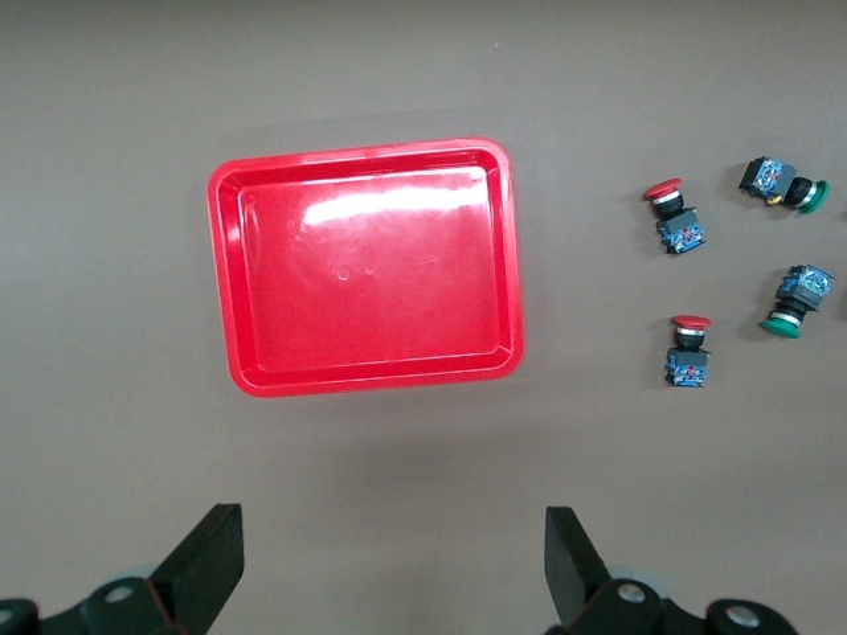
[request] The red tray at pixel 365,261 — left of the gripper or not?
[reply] yes
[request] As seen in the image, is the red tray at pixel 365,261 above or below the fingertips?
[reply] above
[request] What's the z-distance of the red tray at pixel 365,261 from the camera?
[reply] approximately 58.7 cm
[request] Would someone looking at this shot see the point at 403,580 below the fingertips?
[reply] yes
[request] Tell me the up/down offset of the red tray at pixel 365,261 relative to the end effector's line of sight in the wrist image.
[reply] 9.6 cm up
